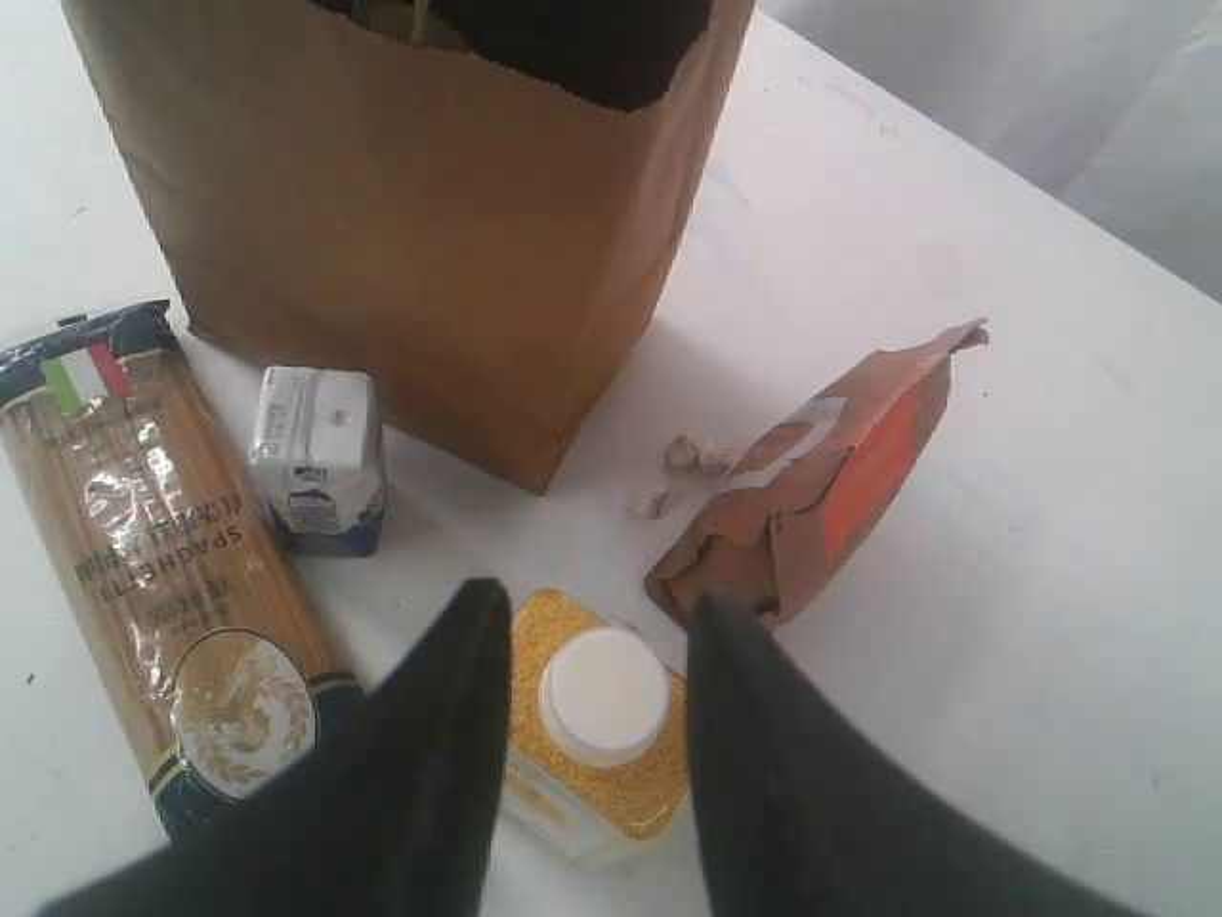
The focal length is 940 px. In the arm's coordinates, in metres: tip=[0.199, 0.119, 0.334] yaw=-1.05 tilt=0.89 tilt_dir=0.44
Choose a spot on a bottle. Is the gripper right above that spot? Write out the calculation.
Bottle: pixel (596, 768)
Spot straight below the gripper: (500, 881)
Error right in the picture ~ 0.022 m
Error up in the picture ~ 0.020 m
Picture right, in the arm's axes = (cos(yaw), sin(yaw)) = (cos(-1.05), sin(-1.05)) = (0.498, -0.867)
Picture up, in the arm's axes = (-sin(yaw), cos(yaw)) = (0.867, 0.498)
Move = error right * picture right + error up * picture up = 0.022 * (0.498, -0.867) + 0.020 * (0.867, 0.498) = (0.028, -0.009) m
Goal = tip + move = (0.199, 0.119) + (0.028, -0.009) = (0.227, 0.110) m
Length of the move = sqrt(0.028**2 + (-0.009)**2) = 0.029 m
Lined up (within 0.02 m)? 0.029 >= 0.02, so no
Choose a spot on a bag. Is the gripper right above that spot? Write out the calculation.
Bag: pixel (443, 224)
Spot straight below the gripper: (500, 881)
Error right in the picture ~ -0.039 m
Error up in the picture ~ 0.175 m
Picture right, in the arm's axes = (cos(yaw), sin(yaw)) = (cos(-1.05), sin(-1.05)) = (0.498, -0.867)
Picture up, in the arm's axes = (-sin(yaw), cos(yaw)) = (0.867, 0.498)
Move = error right * picture right + error up * picture up = -0.039 * (0.498, -0.867) + 0.175 * (0.867, 0.498) = (0.132, 0.121) m
Goal = tip + move = (0.199, 0.119) + (0.132, 0.121) = (0.331, 0.240) m
Length of the move = sqrt(0.132**2 + 0.121**2) = 0.179 m
Lined up (within 0.02 m)? 0.179 >= 0.02, so no
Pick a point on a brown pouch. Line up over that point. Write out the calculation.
Brown pouch: pixel (816, 482)
Spot straight below the gripper: (500, 881)
Error right in the picture ~ 0.101 m
Error up in the picture ~ 0.122 m
Picture right, in the arm's axes = (cos(yaw), sin(yaw)) = (cos(-1.05), sin(-1.05)) = (0.498, -0.867)
Picture up, in the arm's axes = (-sin(yaw), cos(yaw)) = (0.867, 0.498)
Move = error right * picture right + error up * picture up = 0.101 * (0.498, -0.867) + 0.122 * (0.867, 0.498) = (0.156, -0.027) m
Goal = tip + move = (0.199, 0.119) + (0.156, -0.027) = (0.355, 0.092) m
Length of the move = sqrt(0.156**2 + (-0.027)**2) = 0.158 m
Lined up already (within 0.02 m)? 0.158 >= 0.02, so no
